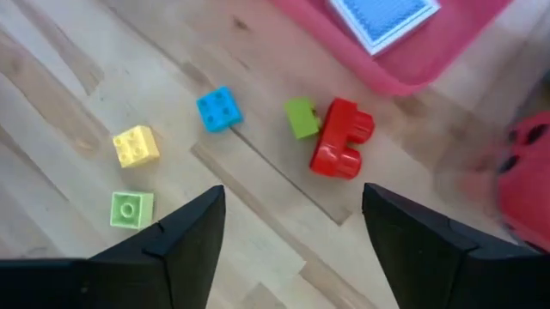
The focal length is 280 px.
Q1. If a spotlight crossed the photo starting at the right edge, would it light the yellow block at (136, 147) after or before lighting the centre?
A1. after

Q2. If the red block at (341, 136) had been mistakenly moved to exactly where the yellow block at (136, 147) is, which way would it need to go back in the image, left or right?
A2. right

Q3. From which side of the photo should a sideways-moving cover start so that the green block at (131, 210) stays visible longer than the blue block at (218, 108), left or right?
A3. right

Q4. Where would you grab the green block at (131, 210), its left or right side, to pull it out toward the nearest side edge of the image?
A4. left

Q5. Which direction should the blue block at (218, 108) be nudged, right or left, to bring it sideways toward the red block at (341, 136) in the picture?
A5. right

